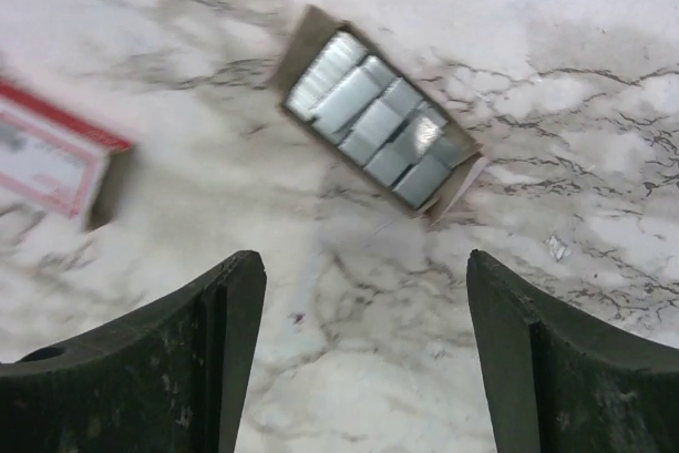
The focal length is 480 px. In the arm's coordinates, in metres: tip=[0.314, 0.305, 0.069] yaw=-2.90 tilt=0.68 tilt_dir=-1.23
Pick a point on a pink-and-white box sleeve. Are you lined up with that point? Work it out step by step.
Pink-and-white box sleeve: at (29, 160)
Spot straight below the gripper: (378, 221)
Error right in the image: about -0.134 m
Error up in the image: about 0.028 m
Image right, in the arm's axes = (cos(yaw), sin(yaw)) = (cos(-2.90), sin(-2.90)) = (-0.971, -0.239)
Image up, in the arm's axes = (-sin(yaw), cos(yaw)) = (0.239, -0.971)
Move = error right * image right + error up * image up = -0.134 * (-0.971, -0.239) + 0.028 * (0.239, -0.971) = (0.137, 0.005) m
New position = tip + move = (0.314, 0.305) + (0.137, 0.005) = (0.451, 0.310) m
Distance to move = sqrt(0.137^2 + 0.005^2) = 0.137 m
Lined up (within 0.02 m)? 0.137 >= 0.02, so no
